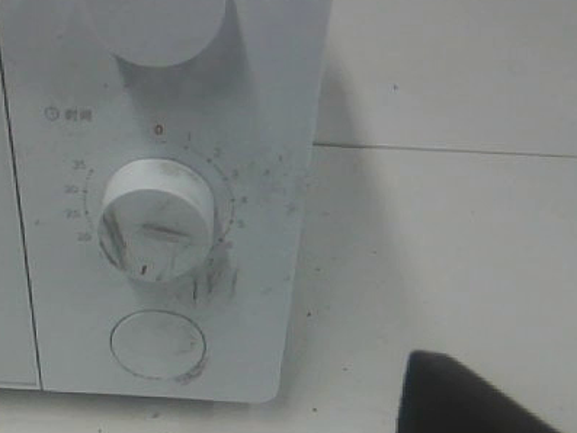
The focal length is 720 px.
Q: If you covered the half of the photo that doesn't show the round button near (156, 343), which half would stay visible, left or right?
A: left
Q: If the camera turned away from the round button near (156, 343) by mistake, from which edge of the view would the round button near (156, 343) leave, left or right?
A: left
